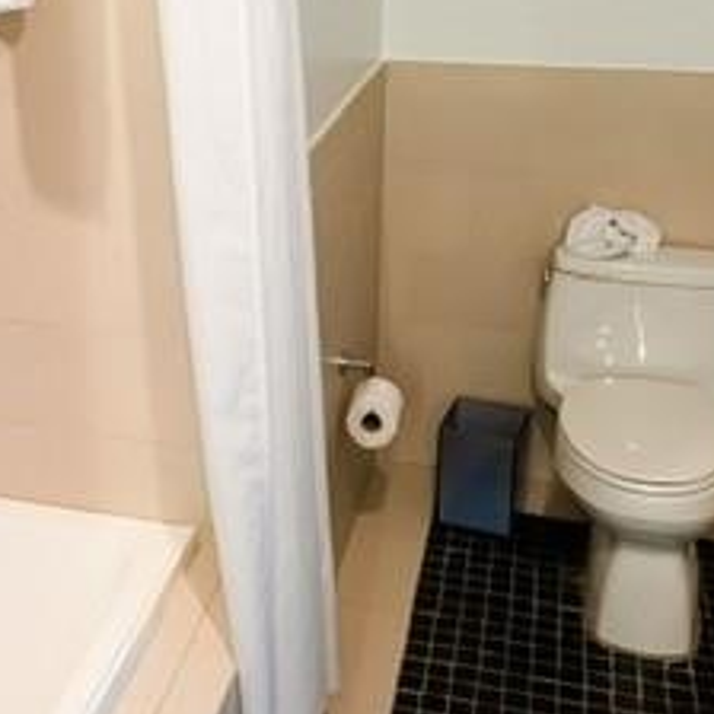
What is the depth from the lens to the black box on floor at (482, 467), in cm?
295.5
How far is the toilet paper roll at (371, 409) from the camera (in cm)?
251.4
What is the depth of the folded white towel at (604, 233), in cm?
277.3
